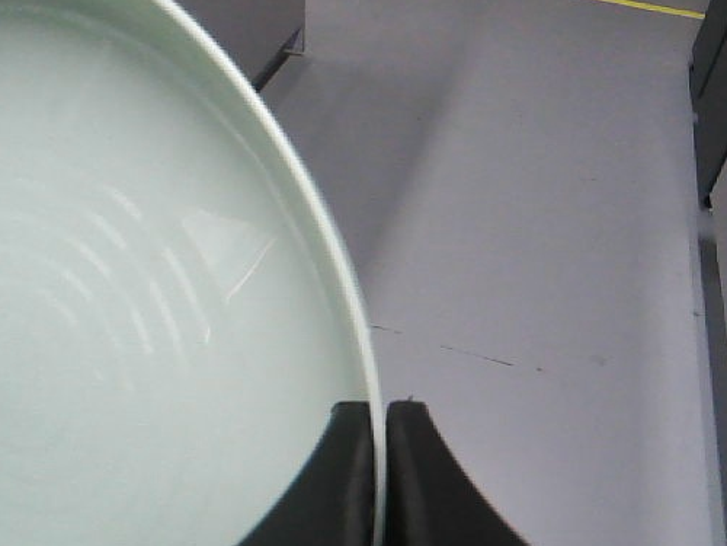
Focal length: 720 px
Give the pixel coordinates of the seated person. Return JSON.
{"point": null}

Quick one: depth of the surface at (519, 153) in metres? No need to be exact. Return JSON.
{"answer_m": 2.0}

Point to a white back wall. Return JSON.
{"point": null}

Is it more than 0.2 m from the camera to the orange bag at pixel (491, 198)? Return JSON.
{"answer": null}

Find the distance between the surface at (41, 337) and the surface at (297, 73). Give it in metres. No need to be exact. Return JSON.
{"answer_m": 2.2}

Point to the plate. Return JSON.
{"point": [93, 326]}

